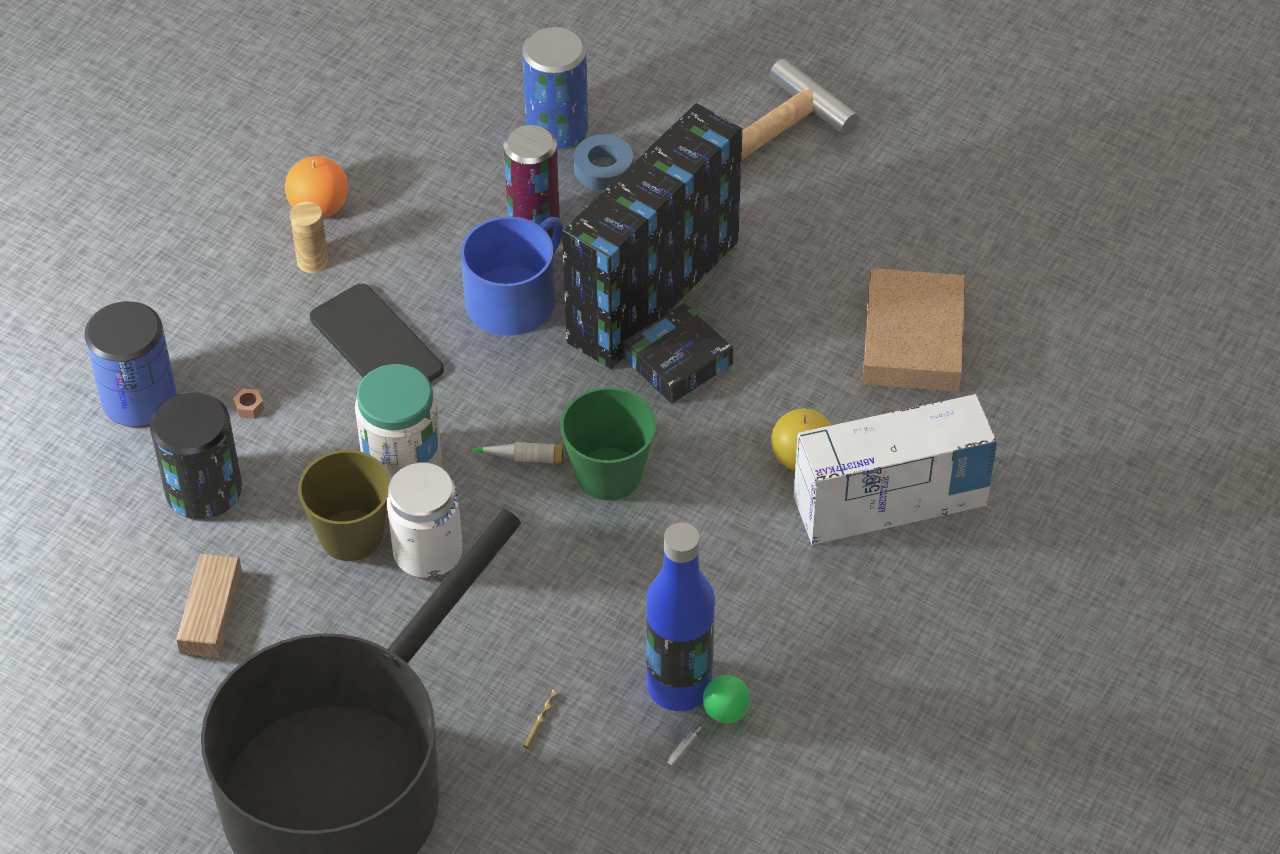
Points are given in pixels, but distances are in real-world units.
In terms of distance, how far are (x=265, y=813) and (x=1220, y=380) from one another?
102.8 centimetres

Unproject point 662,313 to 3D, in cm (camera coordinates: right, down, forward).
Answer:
(2.3, -11.4, 285.6)

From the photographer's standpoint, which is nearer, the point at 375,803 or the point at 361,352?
the point at 375,803

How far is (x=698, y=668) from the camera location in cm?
253.3

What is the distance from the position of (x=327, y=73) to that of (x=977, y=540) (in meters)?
0.902

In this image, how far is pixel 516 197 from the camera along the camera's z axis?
2862 millimetres

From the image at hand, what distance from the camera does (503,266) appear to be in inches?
114.18

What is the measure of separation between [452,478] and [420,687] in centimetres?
32.9

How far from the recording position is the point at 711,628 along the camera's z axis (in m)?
2.505

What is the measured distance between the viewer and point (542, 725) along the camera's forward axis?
2573 millimetres

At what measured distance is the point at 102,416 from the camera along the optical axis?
278.9 centimetres

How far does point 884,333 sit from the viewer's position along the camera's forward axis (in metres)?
2.810

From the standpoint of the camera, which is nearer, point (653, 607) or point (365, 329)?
point (653, 607)

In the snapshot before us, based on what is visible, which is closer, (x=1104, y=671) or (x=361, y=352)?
(x=1104, y=671)

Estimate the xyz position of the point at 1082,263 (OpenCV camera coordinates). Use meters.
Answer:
(0.452, -0.167, 2.906)

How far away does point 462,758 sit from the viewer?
2.552 m

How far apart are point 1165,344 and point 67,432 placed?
3.570 feet
